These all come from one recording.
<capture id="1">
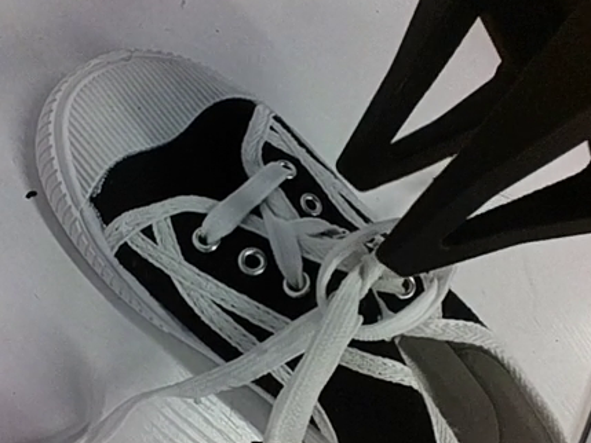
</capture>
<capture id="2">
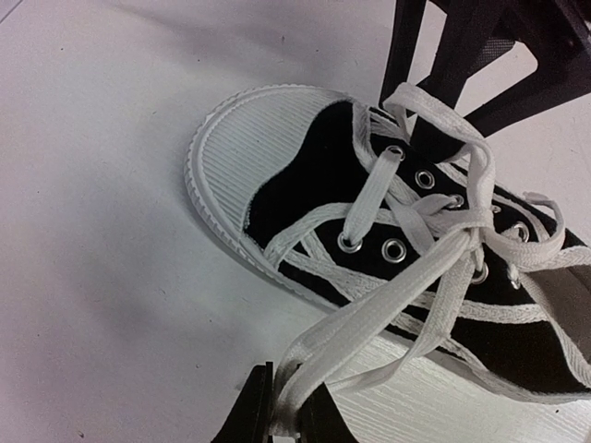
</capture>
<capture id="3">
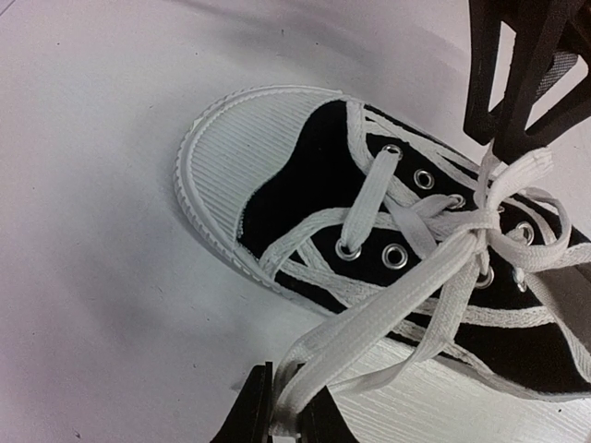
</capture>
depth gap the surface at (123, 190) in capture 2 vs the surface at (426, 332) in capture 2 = 0.074 m
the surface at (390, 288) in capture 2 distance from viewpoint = 0.079 m
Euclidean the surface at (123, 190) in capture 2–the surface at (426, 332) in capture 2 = 0.165 m
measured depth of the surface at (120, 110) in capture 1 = 0.149 m
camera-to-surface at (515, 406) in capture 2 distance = 0.135 m
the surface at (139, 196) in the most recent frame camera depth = 0.157 m
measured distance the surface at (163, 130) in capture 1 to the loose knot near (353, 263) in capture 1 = 0.079 m
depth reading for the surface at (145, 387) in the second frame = 0.139 m
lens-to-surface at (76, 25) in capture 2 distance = 0.198 m
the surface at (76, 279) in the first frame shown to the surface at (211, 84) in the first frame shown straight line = 0.090 m
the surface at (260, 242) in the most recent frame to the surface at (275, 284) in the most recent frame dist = 0.017 m
